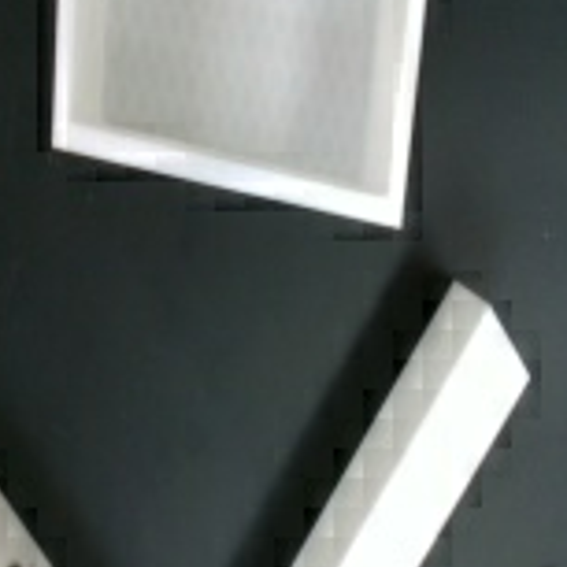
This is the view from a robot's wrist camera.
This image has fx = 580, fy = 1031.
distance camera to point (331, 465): 22.5 cm
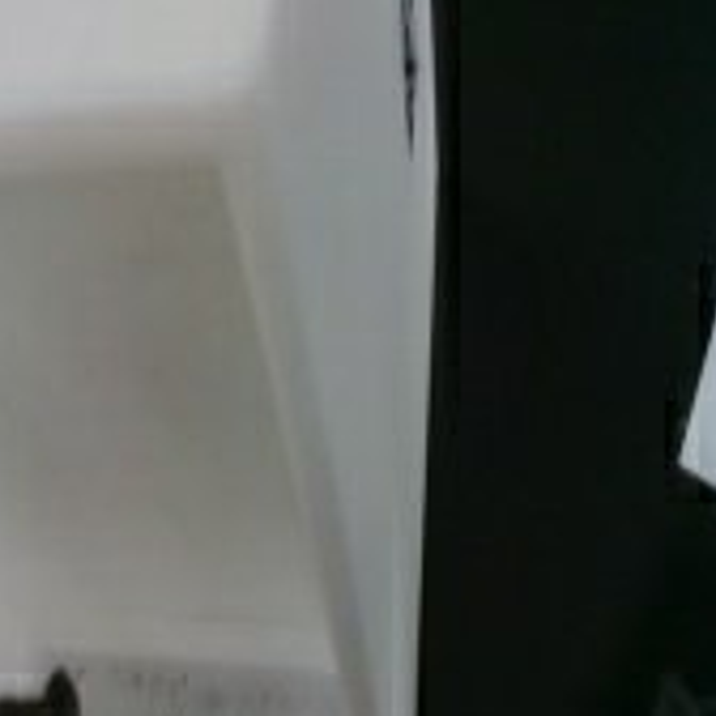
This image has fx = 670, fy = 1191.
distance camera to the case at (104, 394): 11.3 cm
